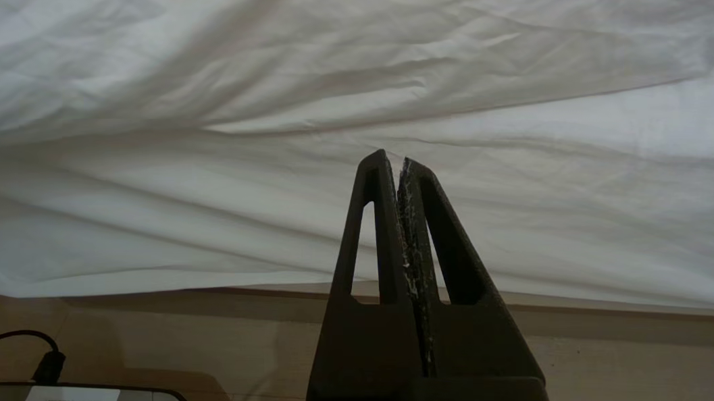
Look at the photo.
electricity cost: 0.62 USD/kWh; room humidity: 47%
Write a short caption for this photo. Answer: Dark gripper over rumpled white fabric
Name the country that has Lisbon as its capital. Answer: Lisbon is the capital of Portugal.
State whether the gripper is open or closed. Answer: Closed, or very nearly
Estimate how far from the lens the spot at [567, 161] is. Tell me briefly. Answer: About 348 millimetres.
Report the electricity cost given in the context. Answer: 0.62 USD/kWh
Tell me how far into the scene the spot at [551, 281] sits, measured from the camera. Tell me briefly. Answer: Maybe 443 millimetres.
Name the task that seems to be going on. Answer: Possibly handling or straightening a white cloth
Find the depth of the point at [609, 207]. Tell me briefly. Answer: The point at [609, 207] sits about 371 millimetres away.
